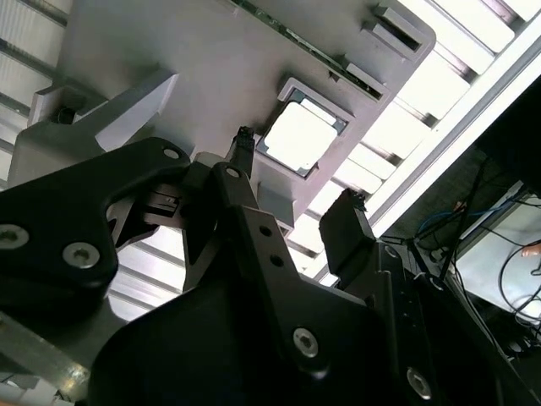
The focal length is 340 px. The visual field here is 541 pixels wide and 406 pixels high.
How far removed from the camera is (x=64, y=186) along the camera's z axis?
0.249ft

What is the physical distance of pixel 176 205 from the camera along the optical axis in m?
0.106

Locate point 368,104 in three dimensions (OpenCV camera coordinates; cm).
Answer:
(7.3, -7.1, 24.5)

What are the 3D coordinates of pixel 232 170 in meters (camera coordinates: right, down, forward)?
(-0.013, -0.011, 0.115)

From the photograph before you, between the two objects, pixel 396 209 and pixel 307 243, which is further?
pixel 307 243

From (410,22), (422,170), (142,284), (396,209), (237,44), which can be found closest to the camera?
(410,22)

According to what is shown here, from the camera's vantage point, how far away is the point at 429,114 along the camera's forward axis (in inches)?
10.17

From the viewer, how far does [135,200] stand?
0.323 ft

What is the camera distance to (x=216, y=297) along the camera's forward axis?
7.3 cm

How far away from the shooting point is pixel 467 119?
0.258 m

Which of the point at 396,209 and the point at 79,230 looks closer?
the point at 79,230

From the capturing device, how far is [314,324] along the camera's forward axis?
6.9 centimetres

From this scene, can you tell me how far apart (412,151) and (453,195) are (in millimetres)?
1168

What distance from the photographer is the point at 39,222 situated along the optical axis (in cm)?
6.4

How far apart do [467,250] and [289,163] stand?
123.4 centimetres

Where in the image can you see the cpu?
(303, 135)

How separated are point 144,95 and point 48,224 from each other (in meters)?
0.141

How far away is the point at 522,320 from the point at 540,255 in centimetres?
42.1
